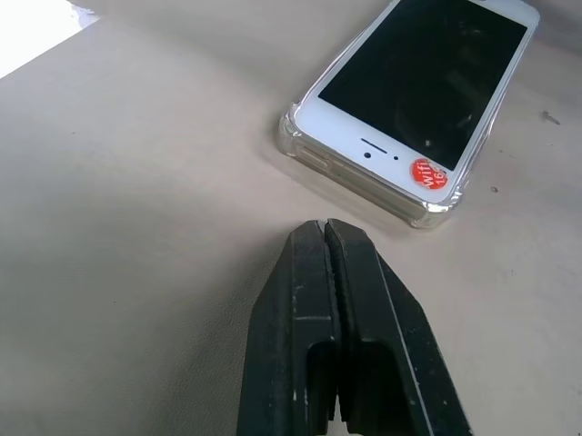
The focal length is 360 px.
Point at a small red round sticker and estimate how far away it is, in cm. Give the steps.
Position in the image: (427, 173)
Opposite edges: (411, 164), (443, 187)
Apparent size = sqrt((443 - 411)^2 + (187 - 164)^2) = 39 px
Physical size: about 1.2 cm
Depth = focal length * physical size / apparent size = 360 * 1.2 / 39 = 11.1 cm
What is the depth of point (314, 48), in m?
0.14
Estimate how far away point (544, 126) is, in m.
0.14
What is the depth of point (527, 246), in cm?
11.3
